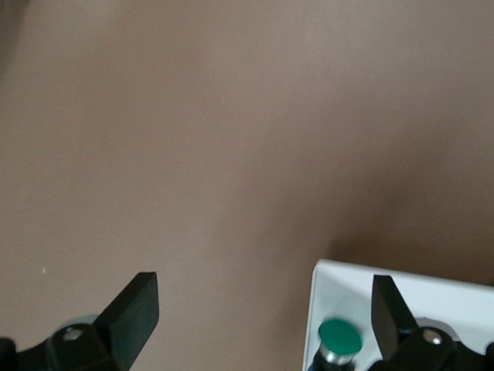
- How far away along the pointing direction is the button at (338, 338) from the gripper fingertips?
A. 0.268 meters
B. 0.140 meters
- B. 0.140 meters
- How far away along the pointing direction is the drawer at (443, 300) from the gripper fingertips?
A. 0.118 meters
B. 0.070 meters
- A. 0.118 meters
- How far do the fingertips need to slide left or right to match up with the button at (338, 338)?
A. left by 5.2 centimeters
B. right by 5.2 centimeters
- B. right by 5.2 centimeters
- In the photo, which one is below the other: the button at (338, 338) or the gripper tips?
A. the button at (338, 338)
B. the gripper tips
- A. the button at (338, 338)
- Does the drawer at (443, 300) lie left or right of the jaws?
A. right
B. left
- A. right
